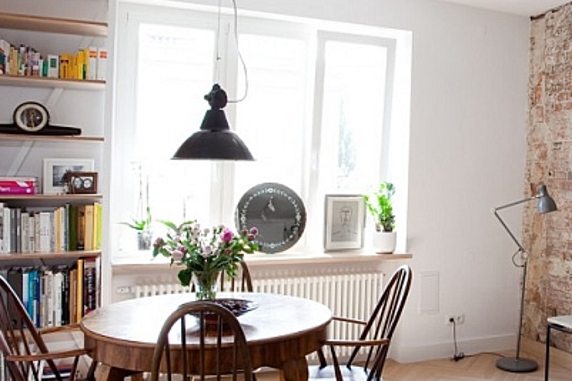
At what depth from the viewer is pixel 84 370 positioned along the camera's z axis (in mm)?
4089

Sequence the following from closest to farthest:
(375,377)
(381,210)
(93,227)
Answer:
1. (375,377)
2. (93,227)
3. (381,210)

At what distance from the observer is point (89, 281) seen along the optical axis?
3.99 metres

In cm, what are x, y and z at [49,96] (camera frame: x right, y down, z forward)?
(-135, -55, 425)

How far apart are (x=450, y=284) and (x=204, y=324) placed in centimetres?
286

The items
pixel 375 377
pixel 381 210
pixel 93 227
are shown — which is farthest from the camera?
pixel 381 210

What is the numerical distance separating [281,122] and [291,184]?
1.53 feet

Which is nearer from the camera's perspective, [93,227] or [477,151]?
[93,227]

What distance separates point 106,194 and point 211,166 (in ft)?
2.79

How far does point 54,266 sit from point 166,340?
1.92 m

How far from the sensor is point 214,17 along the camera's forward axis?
468 centimetres

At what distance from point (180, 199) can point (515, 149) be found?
266 cm

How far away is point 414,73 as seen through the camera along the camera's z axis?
16.0ft

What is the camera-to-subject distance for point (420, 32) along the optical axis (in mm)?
4905

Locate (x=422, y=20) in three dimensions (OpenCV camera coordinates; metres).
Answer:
(1.05, -1.30, 4.91)

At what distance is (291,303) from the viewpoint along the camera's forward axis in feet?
10.9

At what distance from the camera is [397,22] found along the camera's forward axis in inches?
191

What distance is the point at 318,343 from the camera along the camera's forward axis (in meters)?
2.87

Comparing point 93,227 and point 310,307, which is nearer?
point 310,307

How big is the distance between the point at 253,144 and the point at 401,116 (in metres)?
1.15

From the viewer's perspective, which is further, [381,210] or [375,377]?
[381,210]

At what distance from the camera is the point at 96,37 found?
14.0 ft

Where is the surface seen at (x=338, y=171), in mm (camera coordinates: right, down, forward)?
(419, -140, 5026)
